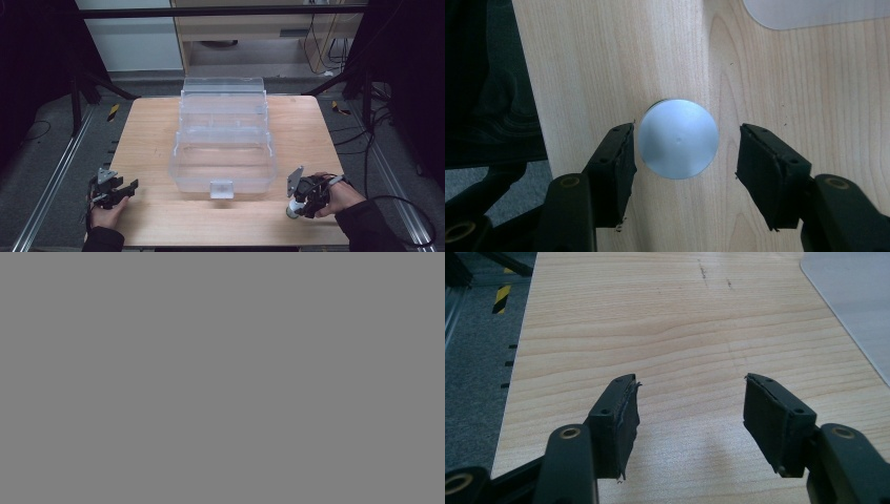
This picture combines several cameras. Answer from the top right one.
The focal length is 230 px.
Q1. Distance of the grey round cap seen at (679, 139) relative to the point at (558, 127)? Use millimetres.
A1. 95 millimetres

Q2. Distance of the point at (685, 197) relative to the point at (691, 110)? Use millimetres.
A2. 87 millimetres

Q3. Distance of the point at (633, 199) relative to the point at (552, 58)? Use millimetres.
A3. 113 millimetres

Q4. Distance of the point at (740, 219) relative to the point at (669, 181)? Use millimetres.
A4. 65 millimetres

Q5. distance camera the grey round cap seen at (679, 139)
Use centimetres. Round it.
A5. 11 centimetres

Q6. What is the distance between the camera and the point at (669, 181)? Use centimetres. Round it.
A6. 17 centimetres

